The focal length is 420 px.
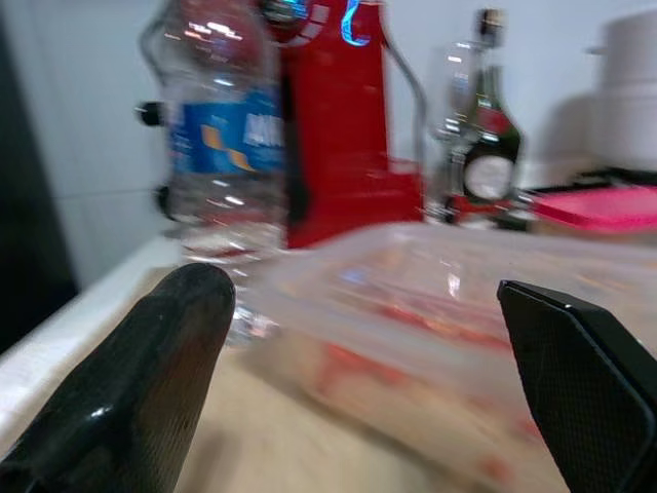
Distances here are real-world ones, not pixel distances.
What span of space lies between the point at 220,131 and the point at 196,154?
1.7cm

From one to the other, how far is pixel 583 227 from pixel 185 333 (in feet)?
0.743

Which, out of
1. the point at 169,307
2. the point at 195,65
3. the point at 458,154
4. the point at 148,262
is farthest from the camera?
the point at 458,154

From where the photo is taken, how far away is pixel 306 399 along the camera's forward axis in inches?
7.30

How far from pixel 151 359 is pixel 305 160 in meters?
0.370

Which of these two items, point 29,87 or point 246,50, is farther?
point 29,87

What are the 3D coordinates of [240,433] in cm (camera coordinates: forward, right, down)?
(17.0, -3.7, 7.6)

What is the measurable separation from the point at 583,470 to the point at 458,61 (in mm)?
533

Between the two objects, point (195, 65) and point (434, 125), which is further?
point (434, 125)

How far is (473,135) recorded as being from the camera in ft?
1.676

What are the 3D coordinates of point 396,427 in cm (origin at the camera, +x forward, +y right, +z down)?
(15.6, 2.5, 6.8)

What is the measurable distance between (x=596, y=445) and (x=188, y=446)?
0.231 feet

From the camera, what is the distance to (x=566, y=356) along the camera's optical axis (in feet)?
0.243

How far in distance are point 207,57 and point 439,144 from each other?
1.250 ft

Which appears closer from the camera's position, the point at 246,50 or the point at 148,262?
the point at 246,50

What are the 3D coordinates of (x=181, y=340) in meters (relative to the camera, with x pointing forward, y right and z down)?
(0.068, -0.025, 0.015)

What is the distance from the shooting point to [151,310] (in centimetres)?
7.1

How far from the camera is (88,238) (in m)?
0.603

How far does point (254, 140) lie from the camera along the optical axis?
0.721 feet

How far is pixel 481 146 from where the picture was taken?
20.20 inches

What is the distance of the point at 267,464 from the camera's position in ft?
0.509

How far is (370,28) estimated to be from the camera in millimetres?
408

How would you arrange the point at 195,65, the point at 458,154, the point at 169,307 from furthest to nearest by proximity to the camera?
the point at 458,154 > the point at 195,65 > the point at 169,307
